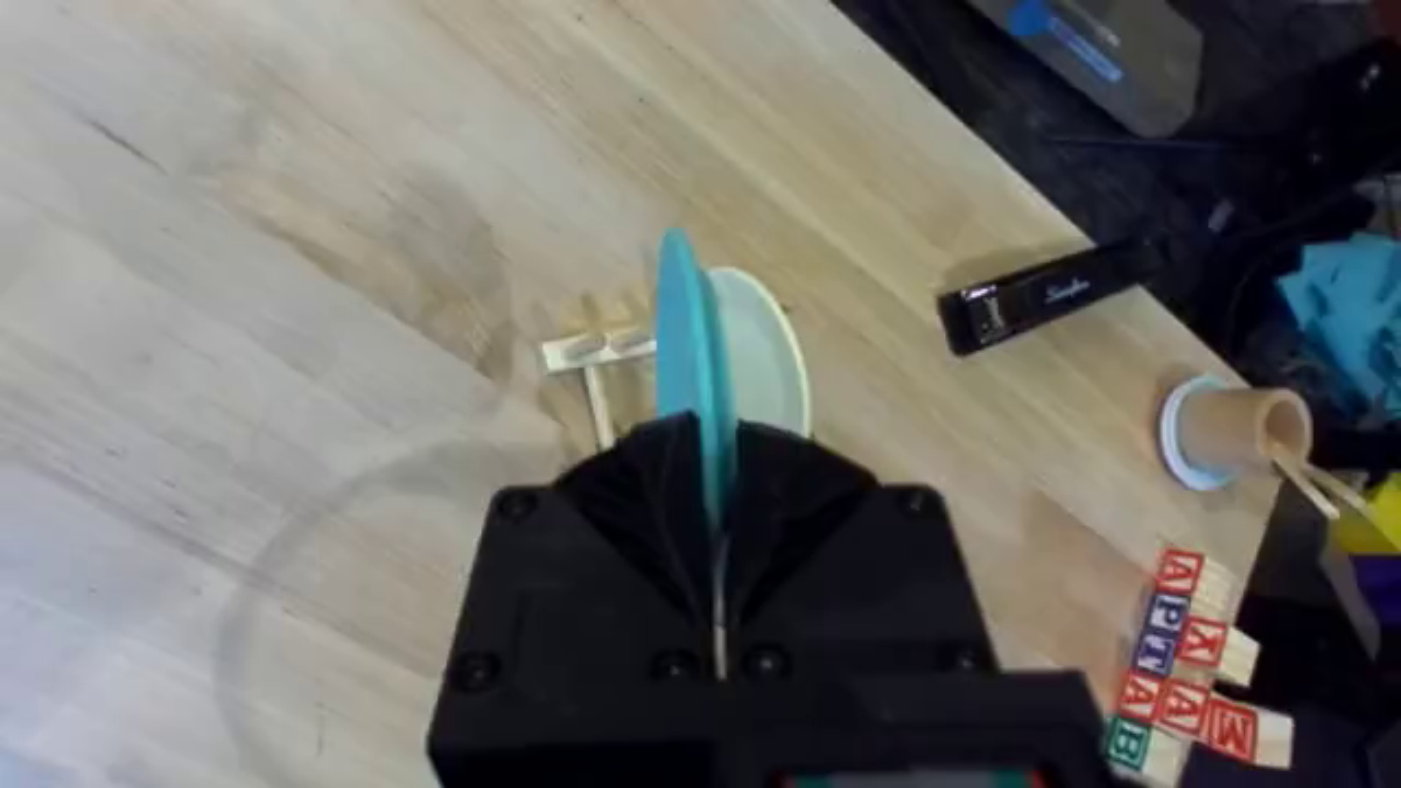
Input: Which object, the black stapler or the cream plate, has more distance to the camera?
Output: the black stapler
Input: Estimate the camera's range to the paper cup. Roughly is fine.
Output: around 21 inches
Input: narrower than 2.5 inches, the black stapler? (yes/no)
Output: yes
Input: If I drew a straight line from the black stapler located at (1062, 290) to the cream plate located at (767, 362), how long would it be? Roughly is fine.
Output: around 9 inches
